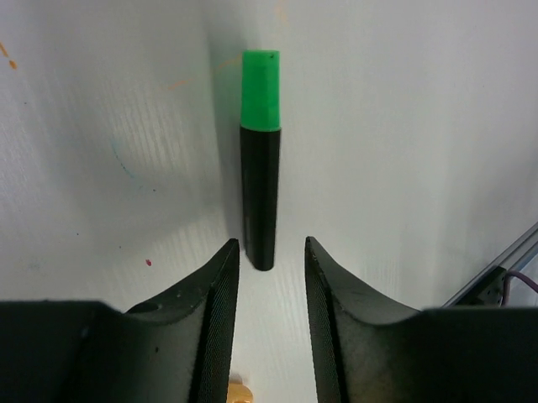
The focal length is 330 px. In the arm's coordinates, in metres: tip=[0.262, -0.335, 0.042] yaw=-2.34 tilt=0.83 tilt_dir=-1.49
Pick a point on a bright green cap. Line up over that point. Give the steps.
Bright green cap: at (261, 109)
Going straight down, the gripper lands at: (233, 223)
Offset right in the picture ≈ 0.003 m
Offset up in the picture ≈ 0.059 m
Picture right, in the arm's axes = (cos(yaw), sin(yaw)) = (cos(-2.34), sin(-2.34)) = (-0.696, -0.718)
Picture up, in the arm's axes = (-sin(yaw), cos(yaw)) = (0.718, -0.696)
Move = offset right * picture right + offset up * picture up = 0.003 * (-0.696, -0.718) + 0.059 * (0.718, -0.696) = (0.040, -0.043) m
Target = tip + move = (0.262, -0.335) + (0.040, -0.043) = (0.302, -0.378) m
Distance to move = sqrt(0.040^2 + (-0.043)^2) = 0.059 m
Lined up to begin with (within 0.02 m)? 0.059 >= 0.02, so no
